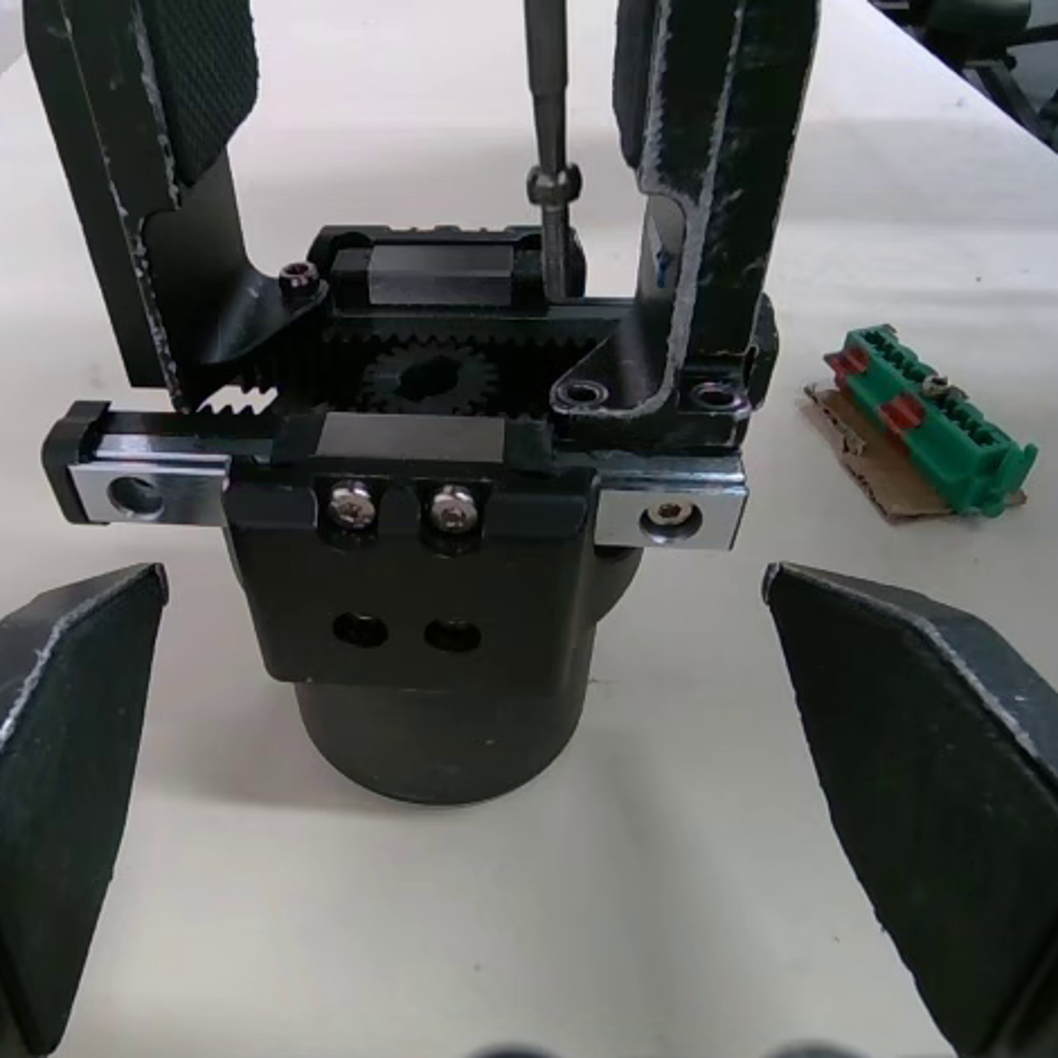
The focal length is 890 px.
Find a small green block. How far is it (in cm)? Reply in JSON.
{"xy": [930, 417], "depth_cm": 16.9}
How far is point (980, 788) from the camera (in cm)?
6.6
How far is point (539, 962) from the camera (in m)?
0.115
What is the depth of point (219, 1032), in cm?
11.1
